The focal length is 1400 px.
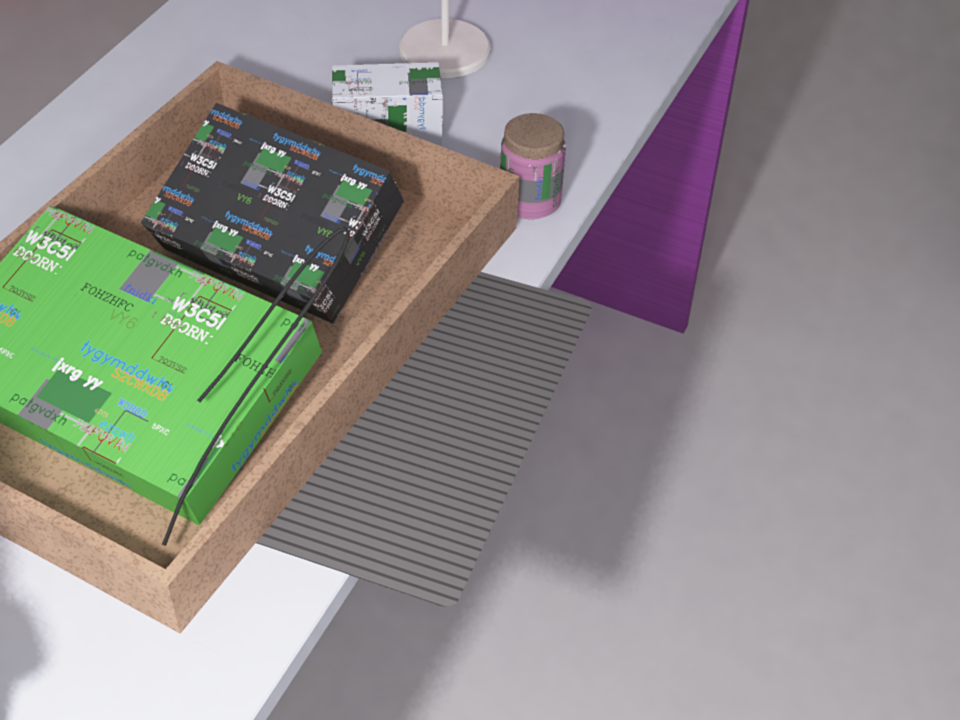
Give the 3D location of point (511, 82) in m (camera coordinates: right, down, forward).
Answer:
(0.039, -0.344, 1.736)

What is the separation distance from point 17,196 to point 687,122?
99.9cm

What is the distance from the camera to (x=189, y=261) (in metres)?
1.503

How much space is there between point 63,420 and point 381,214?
384mm

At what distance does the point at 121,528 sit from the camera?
1.266 m

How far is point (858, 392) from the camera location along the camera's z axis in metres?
2.323

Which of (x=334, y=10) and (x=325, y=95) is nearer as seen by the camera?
(x=325, y=95)

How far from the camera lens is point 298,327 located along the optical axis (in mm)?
1310

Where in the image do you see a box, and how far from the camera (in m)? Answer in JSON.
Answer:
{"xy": [273, 210], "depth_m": 1.431}

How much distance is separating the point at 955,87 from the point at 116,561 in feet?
7.486

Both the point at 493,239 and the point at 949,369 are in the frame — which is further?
the point at 949,369

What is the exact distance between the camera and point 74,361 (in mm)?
1311

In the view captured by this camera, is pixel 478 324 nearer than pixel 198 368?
No

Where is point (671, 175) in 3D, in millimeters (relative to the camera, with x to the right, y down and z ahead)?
(298, -287, 2183)

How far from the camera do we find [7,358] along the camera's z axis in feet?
4.328

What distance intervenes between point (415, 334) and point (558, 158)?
0.861 ft

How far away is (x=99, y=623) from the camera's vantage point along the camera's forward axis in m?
1.202

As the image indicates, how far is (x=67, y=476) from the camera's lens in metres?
1.304
